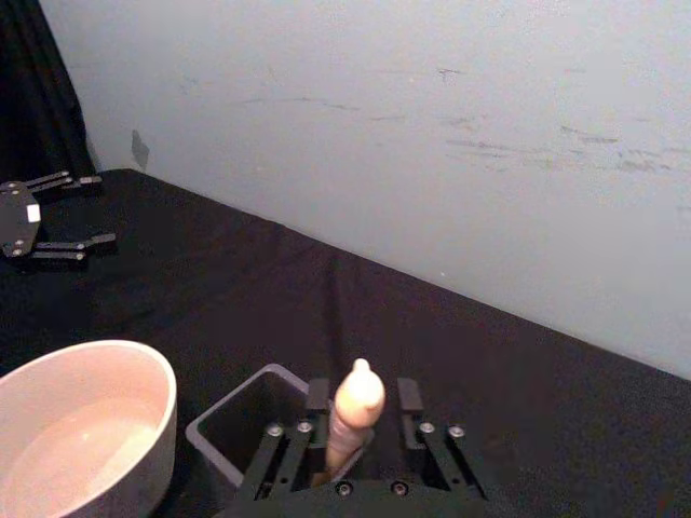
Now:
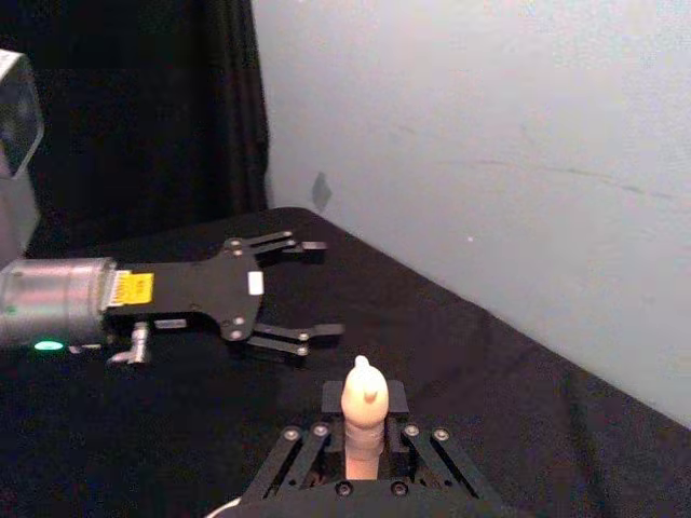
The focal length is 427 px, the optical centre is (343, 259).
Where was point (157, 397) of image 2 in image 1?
out of view
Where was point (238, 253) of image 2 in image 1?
[15, 192]
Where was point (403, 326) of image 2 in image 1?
[210, 248]
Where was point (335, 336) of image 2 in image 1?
[109, 242]
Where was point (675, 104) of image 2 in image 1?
[345, 40]
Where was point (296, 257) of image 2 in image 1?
[77, 192]
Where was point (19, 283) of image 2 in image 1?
out of view
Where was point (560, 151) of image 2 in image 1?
[294, 84]
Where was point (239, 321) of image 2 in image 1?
[19, 242]
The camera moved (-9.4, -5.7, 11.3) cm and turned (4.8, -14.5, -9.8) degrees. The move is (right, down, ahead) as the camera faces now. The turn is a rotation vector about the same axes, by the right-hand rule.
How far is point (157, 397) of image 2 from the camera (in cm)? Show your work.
Match in image 1: out of view, so can't triangulate
Estimated depth ≈ 36.7 cm
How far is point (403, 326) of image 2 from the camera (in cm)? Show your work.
Match in image 1: (210, 248)
Lens distortion: small
With the camera's turn undone = (210, 248) rotated by (-4.8, 14.5, 9.8) degrees = (322, 271)
Shift in x = 322 - 403 = -81 px
Pixels from centre = 322 - 343 = -21 px
Depth = (focal length · move right - pixels from centre · move ahead) / shift = (427 · (-9.4) - (-21) · 11.3) / (-81) = (-4013.8 - (-237.3)) / (-81) = -3776.5 / (-81) = 46.6 cm
